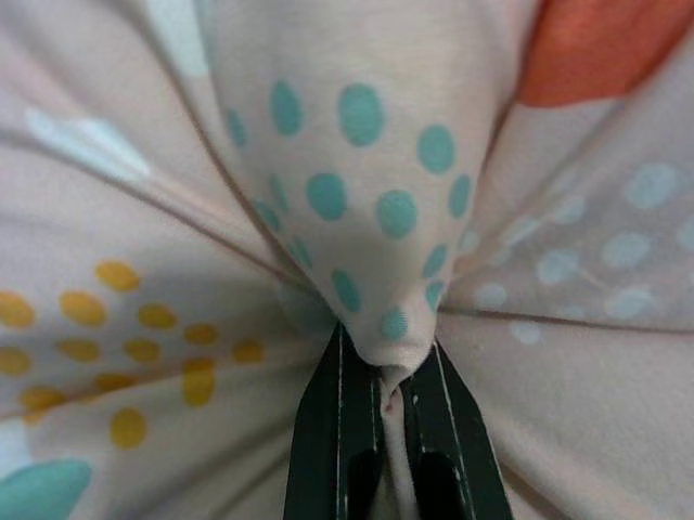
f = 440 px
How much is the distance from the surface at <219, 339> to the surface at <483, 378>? Approximately 0.052 m
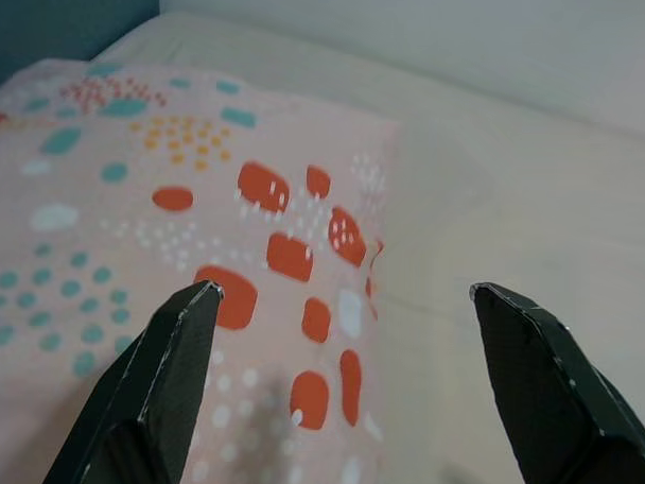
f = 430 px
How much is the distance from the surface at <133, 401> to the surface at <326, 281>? Approximately 0.180 m
